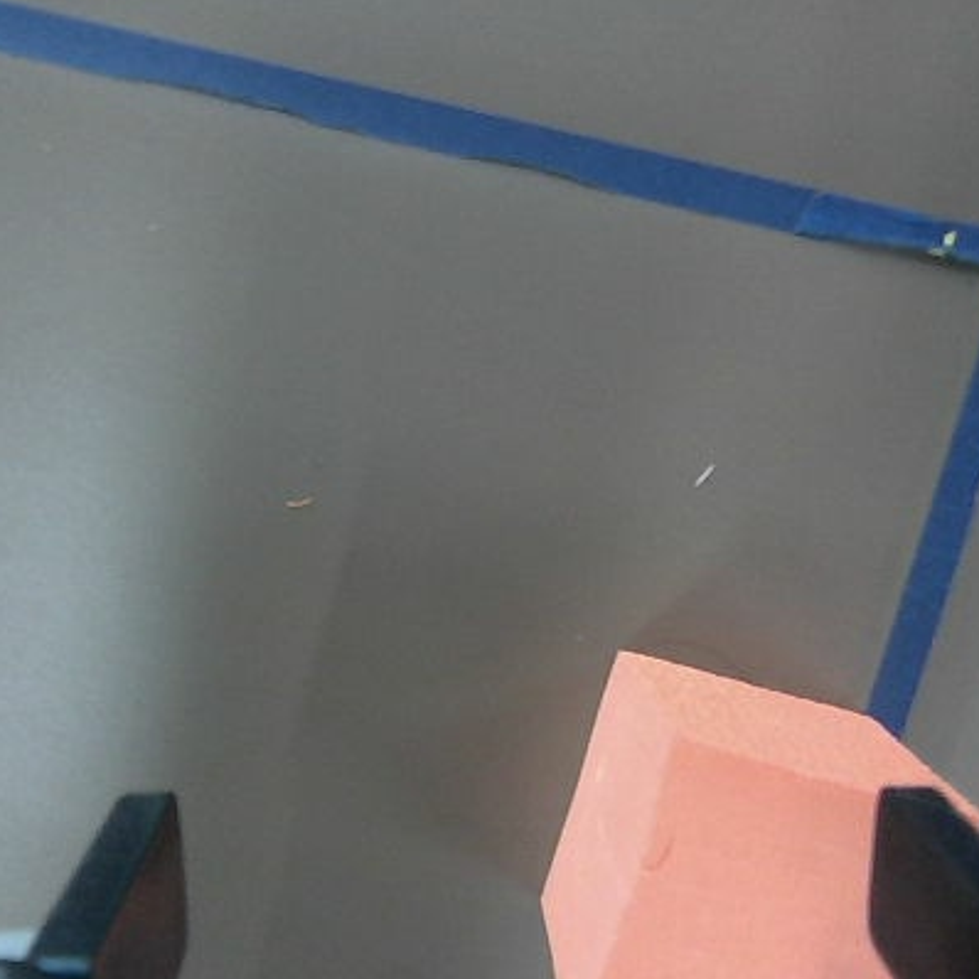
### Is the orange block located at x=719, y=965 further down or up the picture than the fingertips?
Down.

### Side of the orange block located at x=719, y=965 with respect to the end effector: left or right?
Right.

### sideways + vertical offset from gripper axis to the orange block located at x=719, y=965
0.037 meters right, 0.044 meters down.

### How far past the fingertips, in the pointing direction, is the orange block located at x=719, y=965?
0.037 meters.

